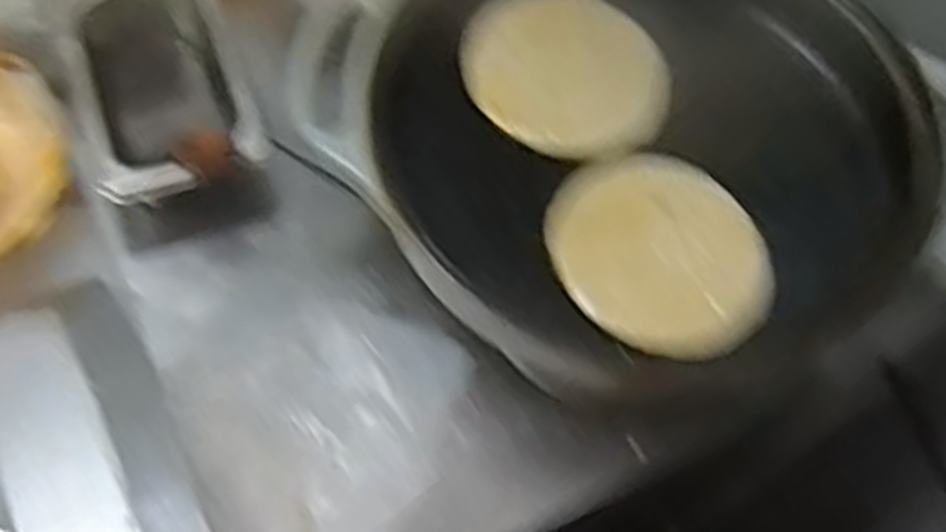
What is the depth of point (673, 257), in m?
0.600
